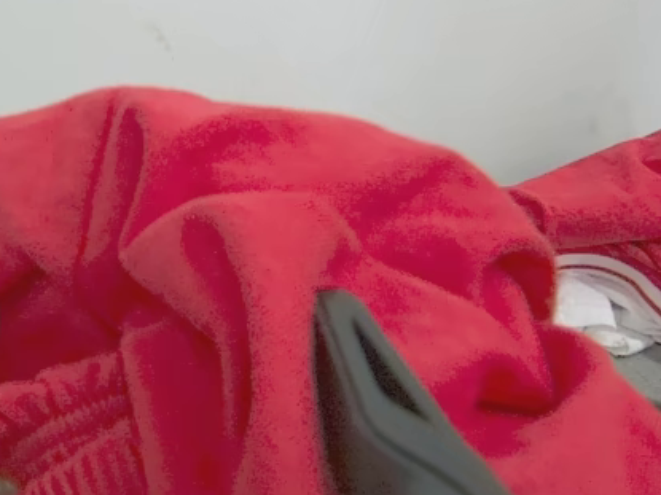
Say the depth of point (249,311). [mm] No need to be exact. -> About 96 mm
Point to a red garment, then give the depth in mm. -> (225,222), 100 mm
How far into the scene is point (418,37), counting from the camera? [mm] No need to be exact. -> About 939 mm
